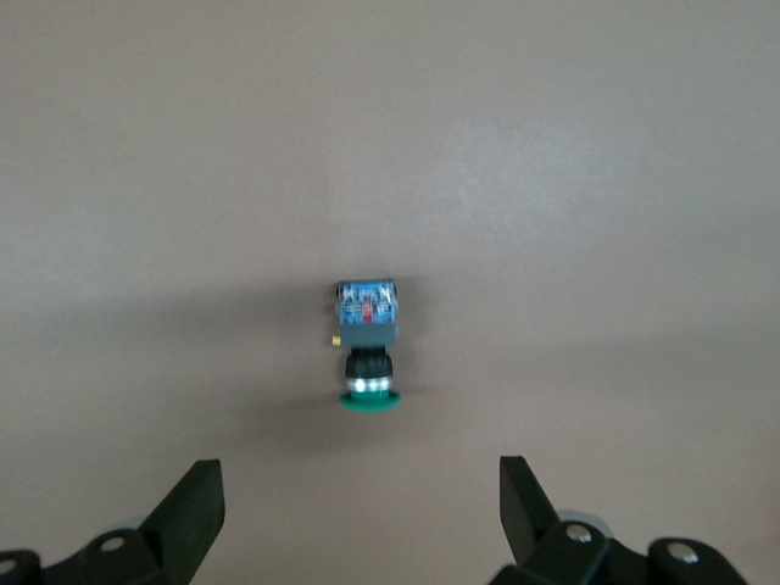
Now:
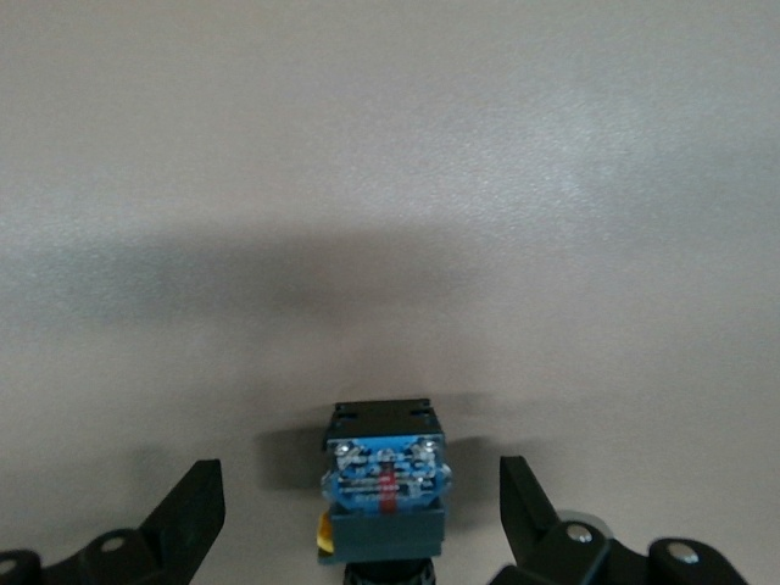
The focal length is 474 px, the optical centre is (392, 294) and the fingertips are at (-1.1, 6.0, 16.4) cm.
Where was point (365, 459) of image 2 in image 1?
[356, 295]
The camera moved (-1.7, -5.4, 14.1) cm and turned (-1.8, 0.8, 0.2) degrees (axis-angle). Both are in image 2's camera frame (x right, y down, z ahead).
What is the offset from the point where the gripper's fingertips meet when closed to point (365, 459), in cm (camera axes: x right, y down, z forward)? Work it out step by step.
Same point in image 1: (356, 295)
Lens distortion: small
Corrected for the turn = (356, 295) rotated by (1.8, -0.8, -0.2) degrees = (349, 280)
Parallax in y = 280 - 459 = -179 px
Pixels from centre = 280 - 294 = -14 px
Depth = (focal length · move down - pixels from centre · move ahead) / parallax = (474 · (-5.4) - (-14) · 14.1) / (-179) = (-2559.6 - (-197.4)) / (-179) = -2362.2 / (-179) = 13.2 cm
Right of the camera = (x - centre x) · depth / focal length = (365 - 392) · 13.2 / 474 = -0.8 cm
Down from the camera = (y - centre y) · depth / focal length = (459 - 294) · 13.2 / 474 = 4.6 cm
From the fingertips = (right, down, depth) - fingertips = (-0.8, 4.6, 13.2) - (-1.1, 6.0, 16.4) = (0.3, -1.4, -3.2) cm
Would closing now pinch that exact spot? maybe
